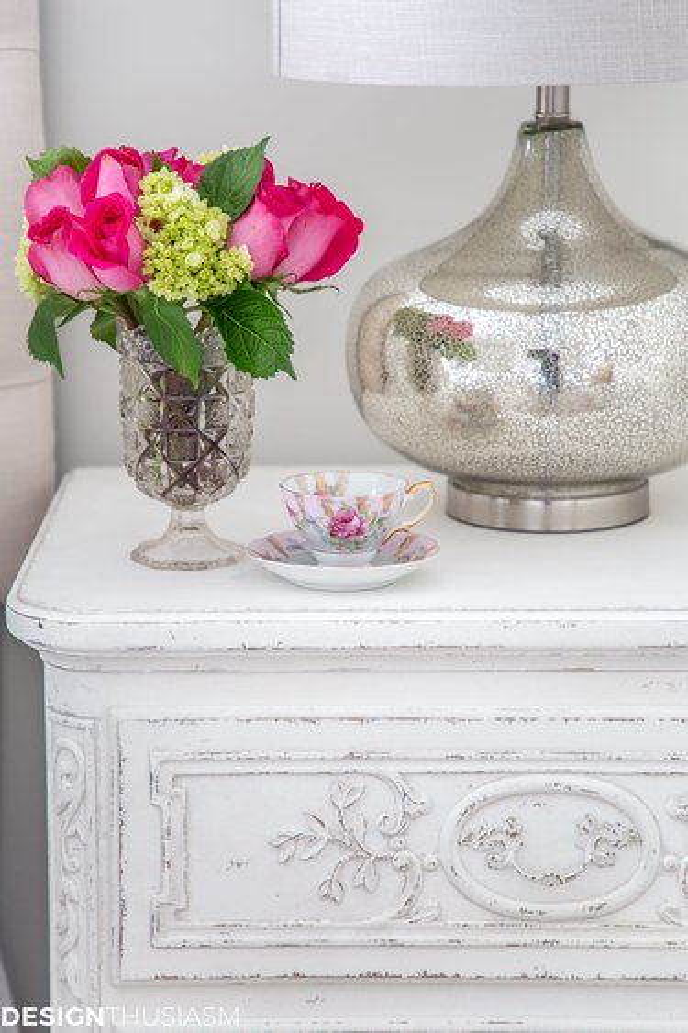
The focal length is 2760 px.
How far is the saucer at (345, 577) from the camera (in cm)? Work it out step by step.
Endpoints: (246, 551), (436, 553)
Actual size: about 12.9 cm
Size in the image = sqrt((436 - 246)^2 + (553 - 551)^2) = 190 px
Distance from the camera = focal length * actual size / size in the image = 2760 * 12.9 / 190 = 187.4 cm
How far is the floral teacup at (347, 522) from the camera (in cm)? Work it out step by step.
Endpoints: (282, 498), (433, 498)
Actual size: about 10.4 cm
Size in the image = 433 - 282 = 151 px
Distance from the camera = focal length * actual size / size in the image = 2760 * 10.4 / 151 = 190.1 cm
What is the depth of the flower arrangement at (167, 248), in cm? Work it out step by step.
Endpoints: (15, 259), (353, 257)
Actual size: about 22.6 cm
Size in the image = sqrt((353 - 15)^2 + (259 - 257)^2) = 338 px
Distance from the camera = focal length * actual size / size in the image = 2760 * 22.6 / 338 = 184.5 cm
